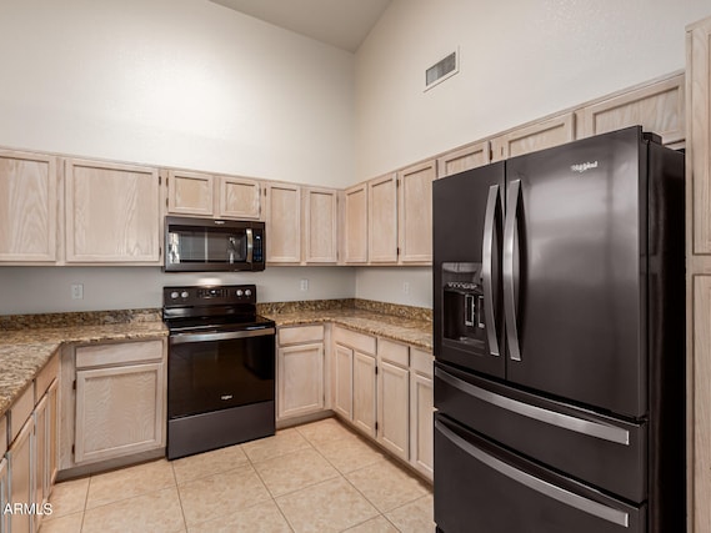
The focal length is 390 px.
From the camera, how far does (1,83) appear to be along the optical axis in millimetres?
2928

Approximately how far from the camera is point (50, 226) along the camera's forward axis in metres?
2.78

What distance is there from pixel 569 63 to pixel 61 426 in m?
3.89

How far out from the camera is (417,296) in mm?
3397

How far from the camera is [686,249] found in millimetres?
1224

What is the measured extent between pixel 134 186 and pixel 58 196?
484mm

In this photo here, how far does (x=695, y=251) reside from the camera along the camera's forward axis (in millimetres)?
1203

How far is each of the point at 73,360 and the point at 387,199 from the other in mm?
2549

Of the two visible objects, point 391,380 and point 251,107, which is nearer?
point 391,380

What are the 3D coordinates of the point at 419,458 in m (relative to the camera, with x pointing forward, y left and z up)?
(2.53, -0.42, -1.26)

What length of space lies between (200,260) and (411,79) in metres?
2.45

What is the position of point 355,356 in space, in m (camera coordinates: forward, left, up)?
(3.24, 0.00, -0.75)

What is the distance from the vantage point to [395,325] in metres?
3.21

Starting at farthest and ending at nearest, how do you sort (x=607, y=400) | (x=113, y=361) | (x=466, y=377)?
(x=113, y=361) > (x=466, y=377) > (x=607, y=400)

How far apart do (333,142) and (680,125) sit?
3.28 m

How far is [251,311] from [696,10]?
3.63 metres

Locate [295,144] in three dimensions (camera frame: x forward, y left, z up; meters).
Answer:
(4.10, 0.63, 1.29)

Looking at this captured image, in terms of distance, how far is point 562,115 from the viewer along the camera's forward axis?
1.97 m

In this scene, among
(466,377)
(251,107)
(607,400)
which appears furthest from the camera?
(251,107)

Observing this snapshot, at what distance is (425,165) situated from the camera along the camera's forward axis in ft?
9.40

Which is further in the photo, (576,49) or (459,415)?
(576,49)

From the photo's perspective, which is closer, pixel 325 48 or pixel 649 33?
pixel 649 33

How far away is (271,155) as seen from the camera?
13.1 feet
